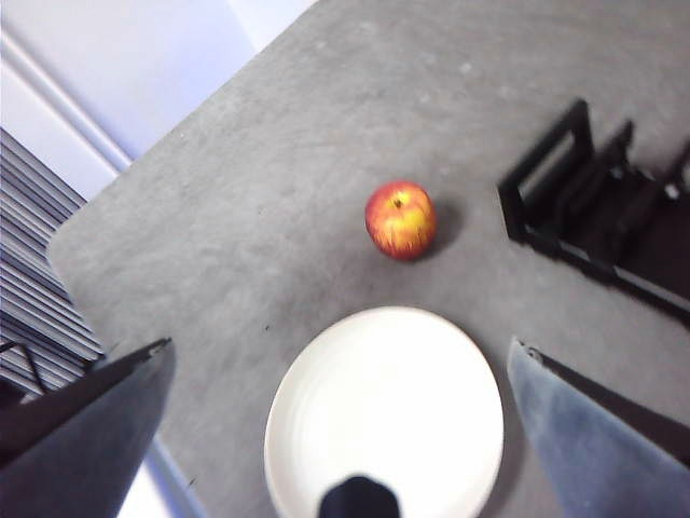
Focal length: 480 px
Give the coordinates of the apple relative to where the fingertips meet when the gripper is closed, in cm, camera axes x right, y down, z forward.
(4.4, -6.8, 33.1)

